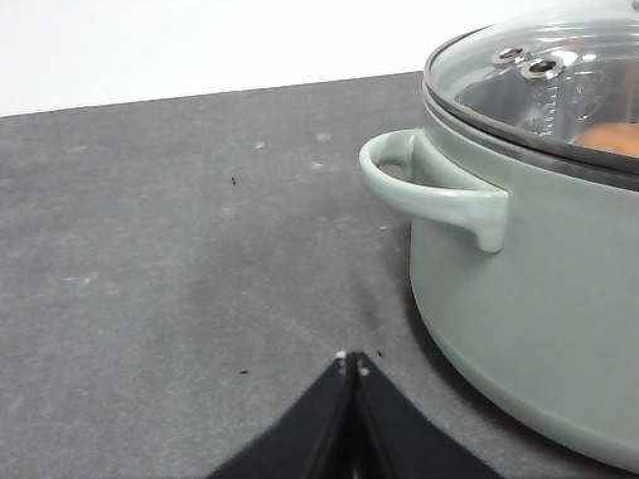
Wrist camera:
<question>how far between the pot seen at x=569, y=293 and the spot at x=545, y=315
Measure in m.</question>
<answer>Approximately 0.014 m</answer>
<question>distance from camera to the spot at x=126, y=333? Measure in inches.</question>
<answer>Approximately 13.2 in</answer>
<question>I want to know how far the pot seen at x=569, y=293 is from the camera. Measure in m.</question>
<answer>Approximately 0.187 m</answer>
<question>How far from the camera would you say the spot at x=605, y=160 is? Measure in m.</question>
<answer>Approximately 0.168 m</answer>
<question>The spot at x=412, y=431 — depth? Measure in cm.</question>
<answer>Approximately 9.1 cm</answer>
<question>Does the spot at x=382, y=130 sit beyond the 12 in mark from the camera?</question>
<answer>Yes</answer>
